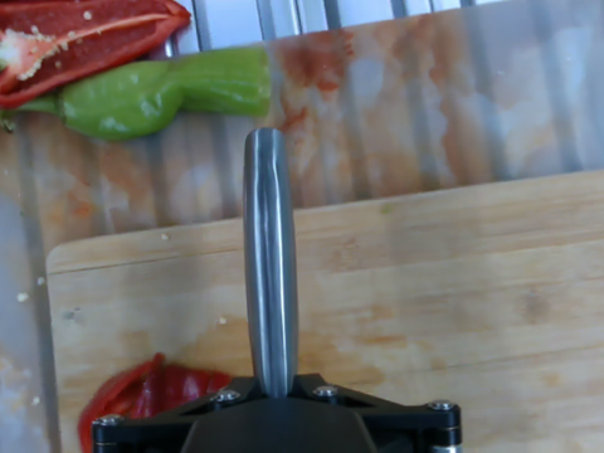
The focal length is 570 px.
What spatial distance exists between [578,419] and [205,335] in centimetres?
20.5

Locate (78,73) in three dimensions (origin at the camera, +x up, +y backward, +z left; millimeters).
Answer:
(86, -318, 126)

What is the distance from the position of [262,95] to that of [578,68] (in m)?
0.186

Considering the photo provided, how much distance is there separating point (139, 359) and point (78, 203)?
0.103m

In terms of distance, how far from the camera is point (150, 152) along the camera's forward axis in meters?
0.345

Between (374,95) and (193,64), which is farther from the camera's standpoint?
(374,95)

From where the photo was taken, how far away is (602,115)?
33.8 centimetres

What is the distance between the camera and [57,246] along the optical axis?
342mm

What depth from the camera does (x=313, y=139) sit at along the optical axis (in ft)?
1.123

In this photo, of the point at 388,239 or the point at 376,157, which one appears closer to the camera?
the point at 388,239

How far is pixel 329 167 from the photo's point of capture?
340 mm

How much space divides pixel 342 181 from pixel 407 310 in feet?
0.275

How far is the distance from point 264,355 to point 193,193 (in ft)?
0.671

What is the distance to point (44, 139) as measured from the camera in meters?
0.348

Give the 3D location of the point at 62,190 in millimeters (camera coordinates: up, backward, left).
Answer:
(22, -345, 147)

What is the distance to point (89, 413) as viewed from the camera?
300 millimetres

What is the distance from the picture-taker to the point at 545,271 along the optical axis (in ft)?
1.032

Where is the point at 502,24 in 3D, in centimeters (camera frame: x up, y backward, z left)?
(12.0, -34.5, -11.9)

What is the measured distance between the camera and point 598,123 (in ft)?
1.107

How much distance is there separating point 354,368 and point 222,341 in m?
0.075
